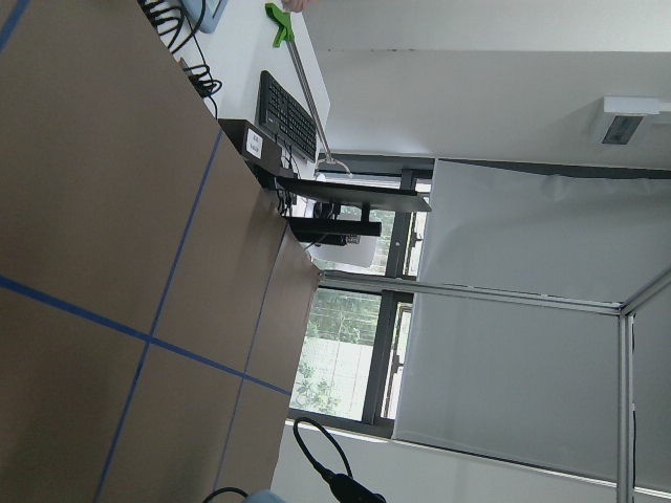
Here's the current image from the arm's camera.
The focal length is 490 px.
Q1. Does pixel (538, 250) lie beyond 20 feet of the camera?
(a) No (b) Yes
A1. (a) No

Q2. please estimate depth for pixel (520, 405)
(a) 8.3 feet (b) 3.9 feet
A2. (a) 8.3 feet

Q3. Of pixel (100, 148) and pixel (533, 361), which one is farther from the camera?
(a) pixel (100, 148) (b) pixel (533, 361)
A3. (b) pixel (533, 361)

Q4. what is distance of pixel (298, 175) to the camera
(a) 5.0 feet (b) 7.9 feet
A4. (a) 5.0 feet

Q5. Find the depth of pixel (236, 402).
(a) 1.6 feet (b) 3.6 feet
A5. (b) 3.6 feet

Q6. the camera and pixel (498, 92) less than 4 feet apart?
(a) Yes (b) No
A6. (b) No

